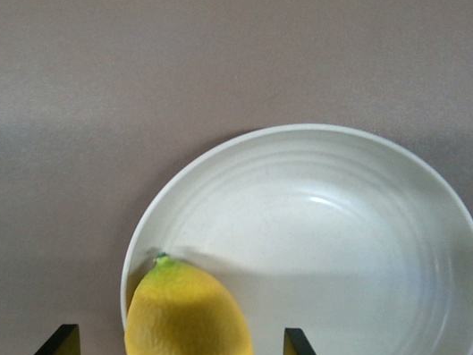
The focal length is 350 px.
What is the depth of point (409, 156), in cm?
16.7
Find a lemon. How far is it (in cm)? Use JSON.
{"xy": [186, 338], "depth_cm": 15.9}
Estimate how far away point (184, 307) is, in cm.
16.5
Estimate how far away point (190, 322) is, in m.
0.162
